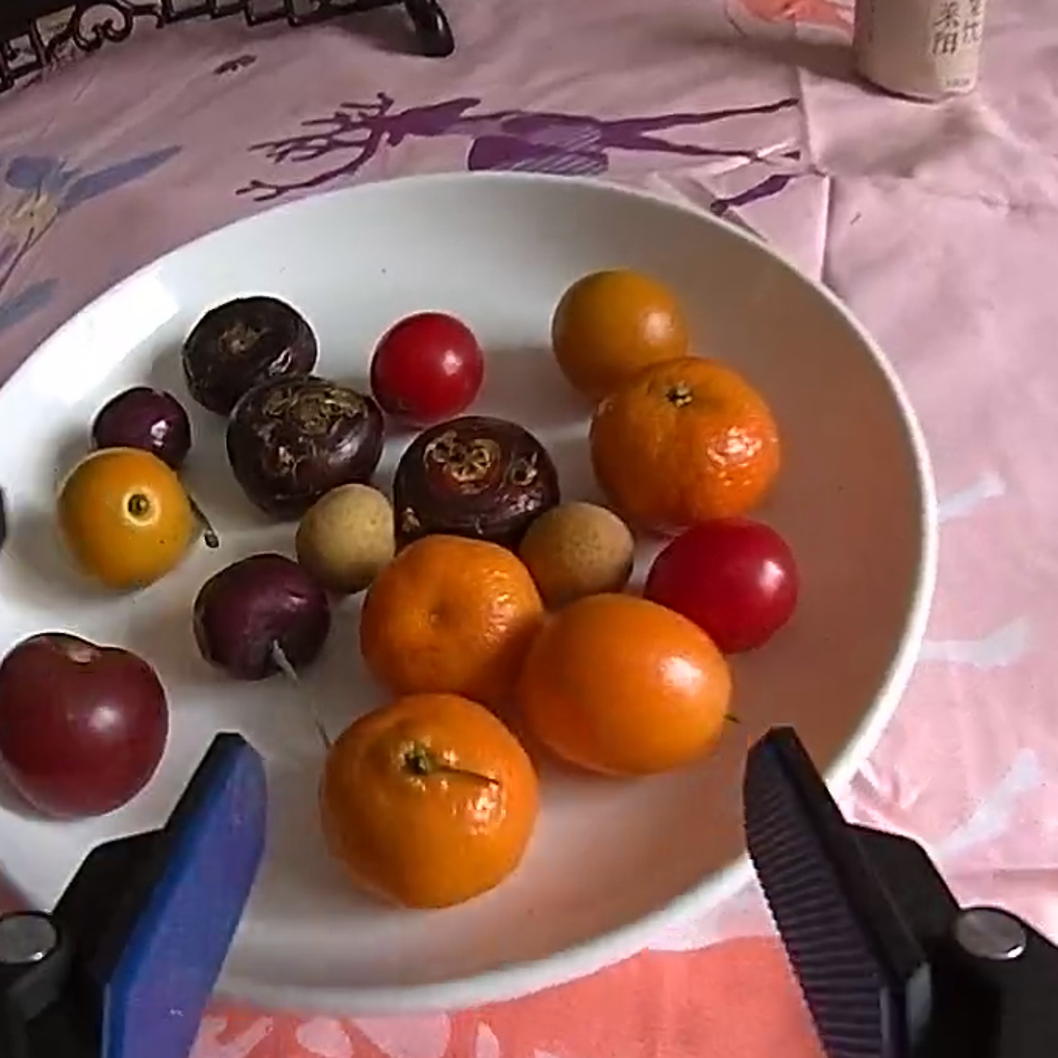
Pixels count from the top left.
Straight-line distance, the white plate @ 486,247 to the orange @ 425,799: 19.6 centimetres.
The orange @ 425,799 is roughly 3.8 centimetres across.
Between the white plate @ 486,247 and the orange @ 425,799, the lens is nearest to the orange.
